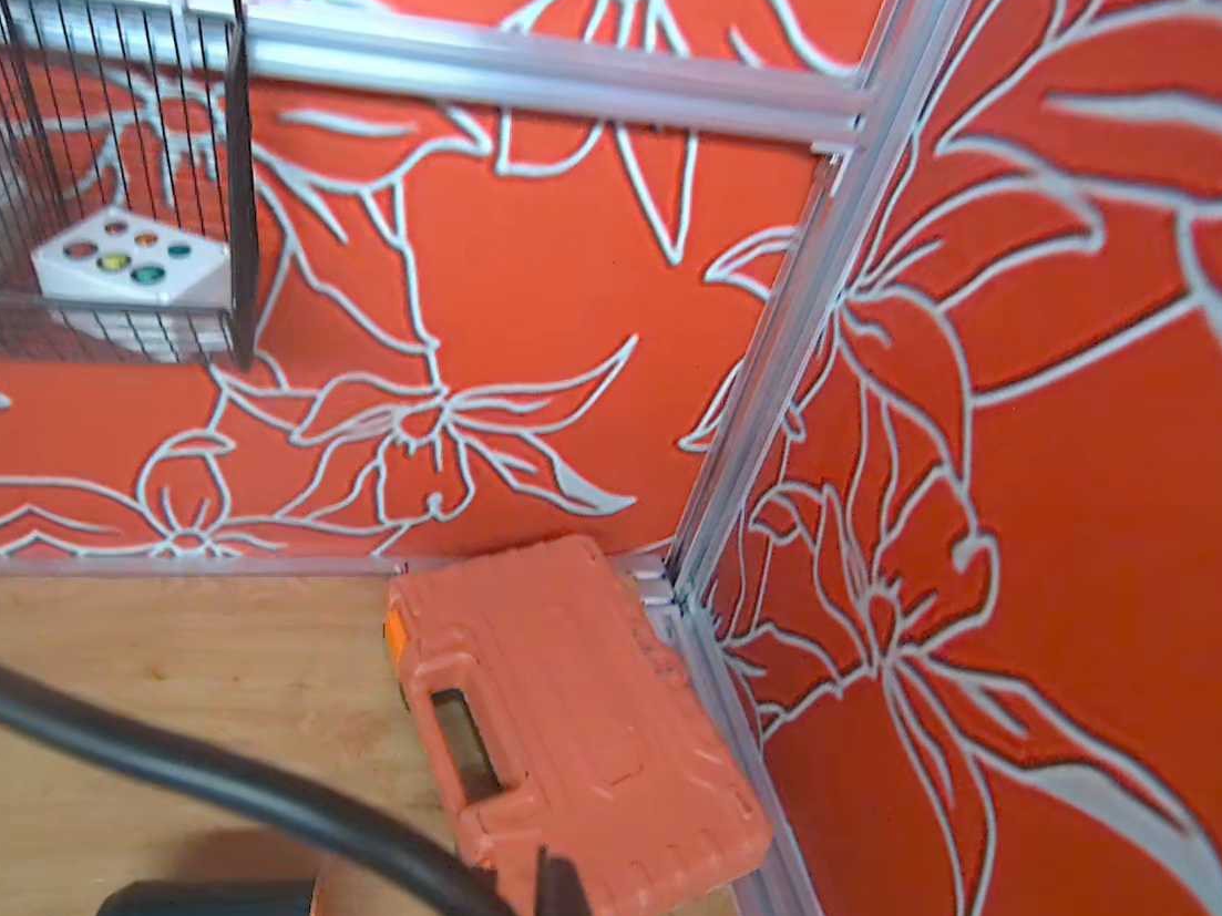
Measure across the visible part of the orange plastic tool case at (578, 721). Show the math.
True size ≈ 19.1 cm
Opposite edges: (440, 789), (682, 671)
Size in pixels = √((682 − 440)² + (789 − 671)²) = 269 px
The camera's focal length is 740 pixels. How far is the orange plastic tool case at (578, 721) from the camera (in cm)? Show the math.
Depth = focal length × true size ÷ size in pixels = 740 × 19.1 ÷ 269 = 52.5 cm
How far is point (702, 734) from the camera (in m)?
0.515
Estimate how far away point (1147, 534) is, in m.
0.313
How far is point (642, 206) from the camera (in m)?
0.530
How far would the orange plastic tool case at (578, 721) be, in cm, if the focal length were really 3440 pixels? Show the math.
Depth = focal length × true size ÷ size in pixels = 3440 × 19.1 ÷ 269 = 244.3 cm
